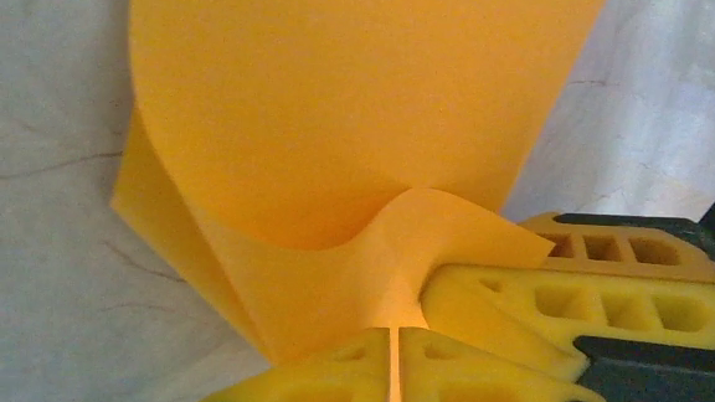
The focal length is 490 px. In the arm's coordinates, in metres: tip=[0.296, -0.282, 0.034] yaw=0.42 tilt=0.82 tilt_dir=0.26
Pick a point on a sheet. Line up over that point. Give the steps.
Sheet: pixel (374, 56)
Where the gripper would land: (361, 327)
Error right in the picture ≈ 0.009 m
Error up in the picture ≈ 0.053 m
Picture right, in the arm's axes = (cos(yaw), sin(yaw)) = (cos(0.42), sin(0.42)) = (0.913, 0.408)
Picture up, in the arm's axes = (-sin(yaw), cos(yaw)) = (-0.408, 0.913)
Move = error right × picture right + error up × picture up = 0.009 × (0.913, 0.408) + 0.053 × (-0.408, 0.913) = (-0.013, 0.052) m
Target = tip + move = (0.296, -0.282) + (-0.013, 0.052) = (0.283, -0.230) m
Distance to move = √((-0.013)² + 0.052²) = 0.054 m
Lined up before the move (within 0.02 m)? 0.054 ≥ 0.02, so no
